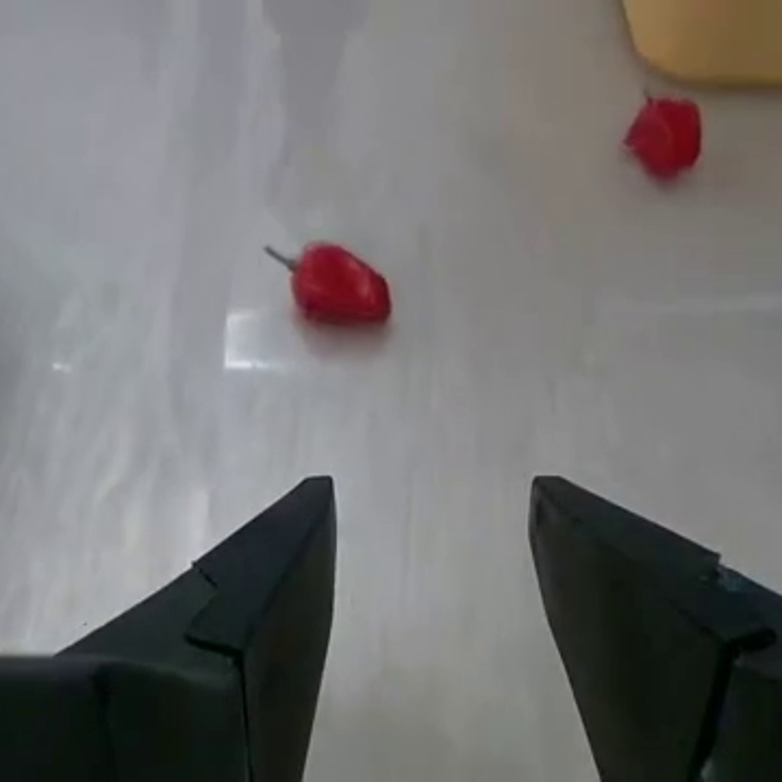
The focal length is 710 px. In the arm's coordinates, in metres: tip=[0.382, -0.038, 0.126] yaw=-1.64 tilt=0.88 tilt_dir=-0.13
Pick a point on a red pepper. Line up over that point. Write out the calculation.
Red pepper: at (337, 285)
Where the gripper would land: (378, 661)
Error right in the image ≈ -0.015 m
Error up in the image ≈ 0.125 m
Image right, in the arm's axes = (cos(yaw), sin(yaw)) = (cos(-1.64), sin(-1.64)) = (-0.069, -0.998)
Image up, in the arm's axes = (-sin(yaw), cos(yaw)) = (0.998, -0.069)
Move = error right × image right + error up × image up = -0.015 × (-0.069, -0.998) + 0.125 × (0.998, -0.069) = (0.126, 0.006) m
Target = tip + move = (0.382, -0.038) + (0.126, 0.006) = (0.508, -0.032) m
Length of the move = √(0.126² + 0.006²) = 0.126 m
Lined up already (within 0.02 m)? 0.126 ≥ 0.02, so no
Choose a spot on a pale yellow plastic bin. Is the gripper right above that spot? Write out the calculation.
Pale yellow plastic bin: at (720, 42)
Where the gripper would land: (378, 661)
Error right in the image ≈ 0.155 m
Error up in the image ≈ 0.257 m
Image right, in the arm's axes = (cos(yaw), sin(yaw)) = (cos(-1.64), sin(-1.64)) = (-0.069, -0.998)
Image up, in the arm's axes = (-sin(yaw), cos(yaw)) = (0.998, -0.069)
Move = error right × image right + error up × image up = 0.155 × (-0.069, -0.998) + 0.257 × (0.998, -0.069) = (0.246, -0.172) m
Target = tip + move = (0.382, -0.038) + (0.246, -0.172) = (0.628, -0.210) m
Length of the move = √(0.246² + (-0.172)²) = 0.300 m
Lined up (within 0.02 m)? 0.300 ≥ 0.02, so no
